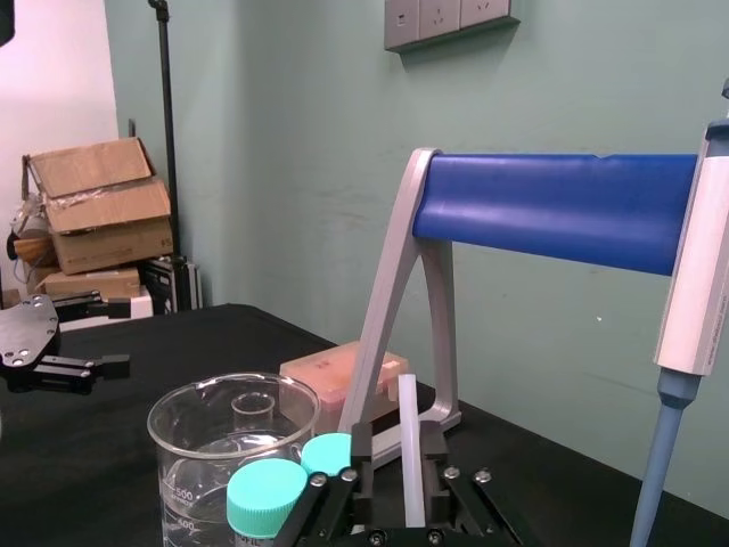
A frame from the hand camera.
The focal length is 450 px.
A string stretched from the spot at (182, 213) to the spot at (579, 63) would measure 160.8cm.
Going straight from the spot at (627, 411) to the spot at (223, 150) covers 134.7cm.
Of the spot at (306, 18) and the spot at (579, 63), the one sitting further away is the spot at (306, 18).
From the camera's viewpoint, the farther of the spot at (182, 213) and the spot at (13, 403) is the spot at (182, 213).
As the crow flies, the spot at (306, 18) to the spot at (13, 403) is 98.6cm.
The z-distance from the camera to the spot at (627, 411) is 64.4cm.
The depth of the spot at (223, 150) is 148.1cm.
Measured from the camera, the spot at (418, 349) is 92.6cm away.
